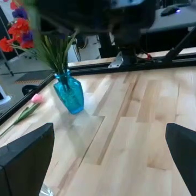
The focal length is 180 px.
Prompt: Quick sanity check: is the blue vase at column 69, row 95 closer than 40 inches to the end effector tips?
Response: Yes

